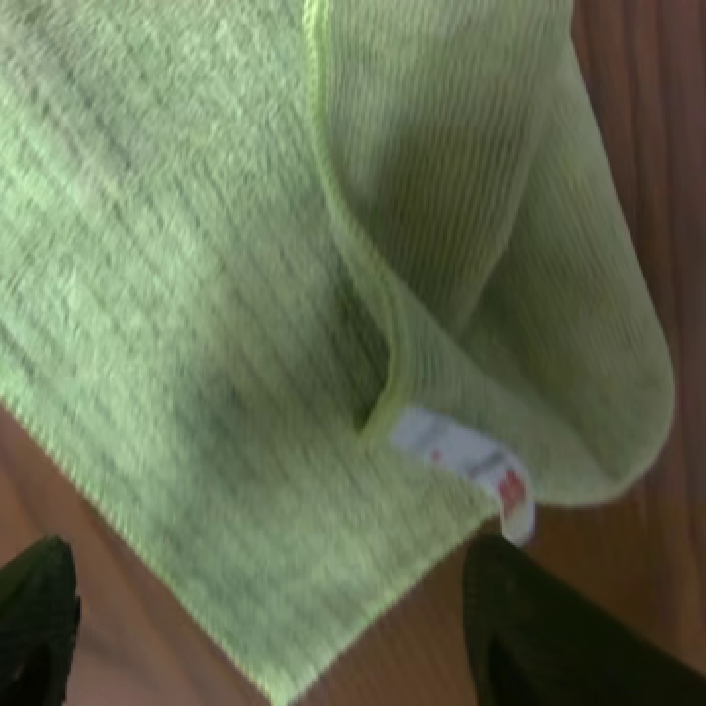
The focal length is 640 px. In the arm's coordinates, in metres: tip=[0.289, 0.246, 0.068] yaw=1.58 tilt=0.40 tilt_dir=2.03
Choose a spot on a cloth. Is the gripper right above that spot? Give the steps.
Cloth: pixel (238, 218)
Going straight down, the gripper lands at: (157, 414)
Gap right in the picture ≈ 0.021 m
Gap up in the picture ≈ 0.049 m
Picture right, in the arm's axes = (cos(yaw), sin(yaw)) = (cos(1.58), sin(1.58)) = (-0.009, 1.000)
Picture up, in the arm's axes = (-sin(yaw), cos(yaw)) = (-1.000, -0.009)
Move = gap right * picture right + gap up * picture up = 0.021 * (-0.009, 1.000) + 0.049 * (-1.000, -0.009) = (-0.049, 0.021) m
Target = tip + move = (0.289, 0.246) + (-0.049, 0.021) = (0.240, 0.267) m
Length of the move = sqrt((-0.049)^2 + 0.021^2) = 0.053 m
Lined up (within 0.02 m)? 0.053 >= 0.02, so no
